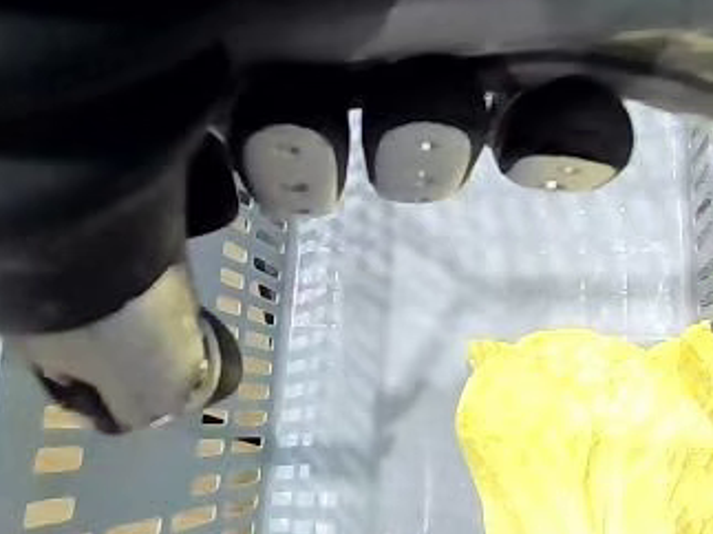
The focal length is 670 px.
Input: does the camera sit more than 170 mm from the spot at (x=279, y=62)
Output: nope
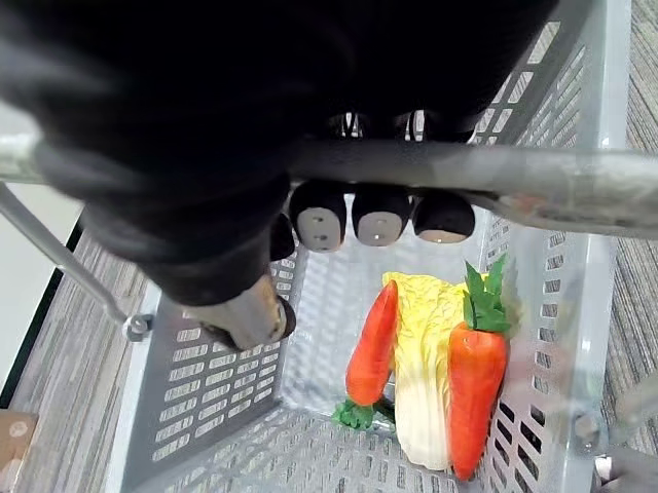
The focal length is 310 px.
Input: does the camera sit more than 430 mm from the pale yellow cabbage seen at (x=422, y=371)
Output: nope
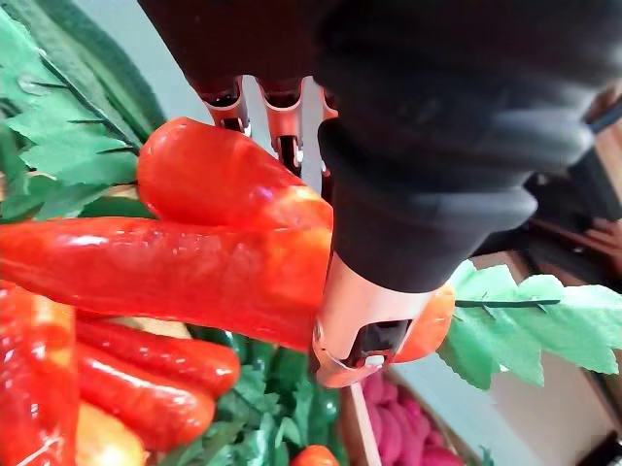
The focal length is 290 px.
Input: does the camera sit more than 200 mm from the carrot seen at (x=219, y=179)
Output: nope
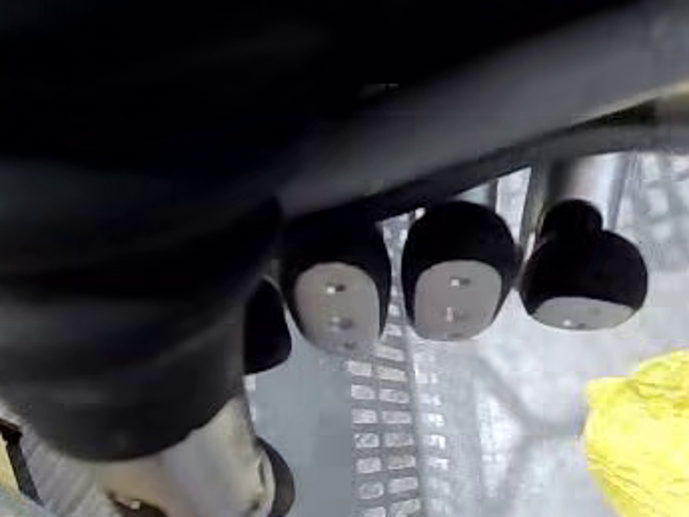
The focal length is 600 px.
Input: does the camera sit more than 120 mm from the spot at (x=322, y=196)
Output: nope
